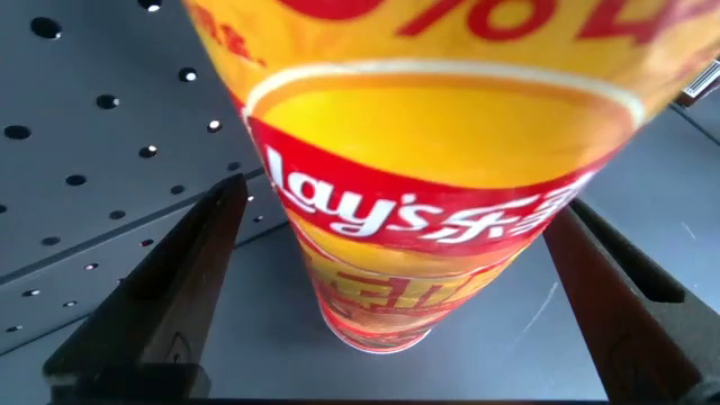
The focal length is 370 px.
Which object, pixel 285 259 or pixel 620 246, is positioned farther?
pixel 285 259

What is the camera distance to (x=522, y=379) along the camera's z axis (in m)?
0.163

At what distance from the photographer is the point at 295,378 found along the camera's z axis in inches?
6.63

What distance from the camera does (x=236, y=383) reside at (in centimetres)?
16.7

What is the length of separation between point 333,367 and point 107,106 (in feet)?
0.445

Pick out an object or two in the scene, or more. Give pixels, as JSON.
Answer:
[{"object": "can", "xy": [416, 225]}]

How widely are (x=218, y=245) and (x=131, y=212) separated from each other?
0.069 m

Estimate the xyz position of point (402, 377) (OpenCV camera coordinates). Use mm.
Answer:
(20, 78, 167)

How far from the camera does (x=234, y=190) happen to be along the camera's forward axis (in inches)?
4.55

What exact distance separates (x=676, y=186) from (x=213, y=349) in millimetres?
267

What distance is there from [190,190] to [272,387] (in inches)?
3.70

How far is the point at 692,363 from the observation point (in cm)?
6.5

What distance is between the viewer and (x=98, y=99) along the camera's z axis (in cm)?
10.3

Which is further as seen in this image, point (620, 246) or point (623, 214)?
point (623, 214)

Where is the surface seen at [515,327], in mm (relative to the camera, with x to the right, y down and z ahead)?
(73, 57, 172)

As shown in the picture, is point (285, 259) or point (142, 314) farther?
point (285, 259)

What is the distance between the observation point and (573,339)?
0.563 ft

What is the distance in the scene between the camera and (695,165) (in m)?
0.222
